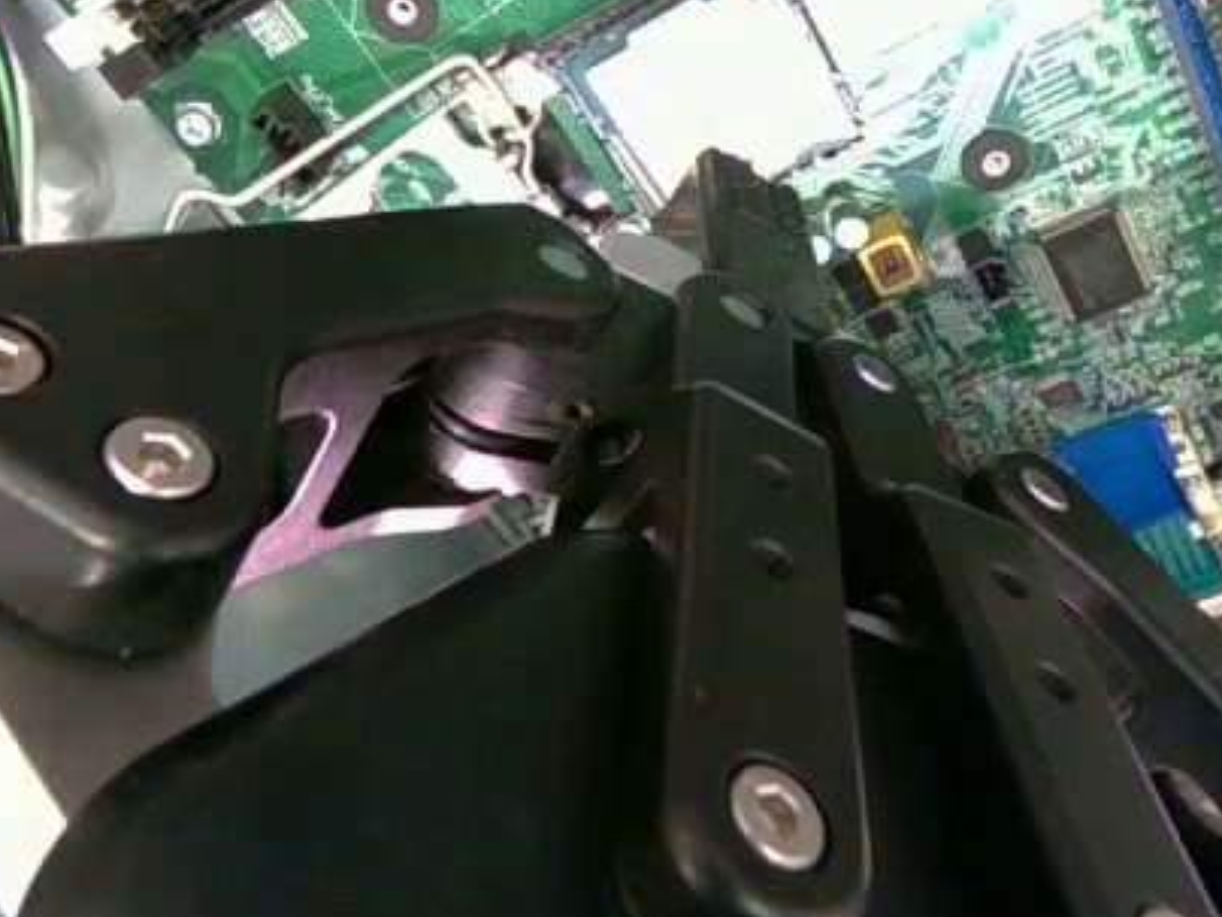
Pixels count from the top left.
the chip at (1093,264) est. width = 0.016 metres
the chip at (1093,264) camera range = 0.222 metres
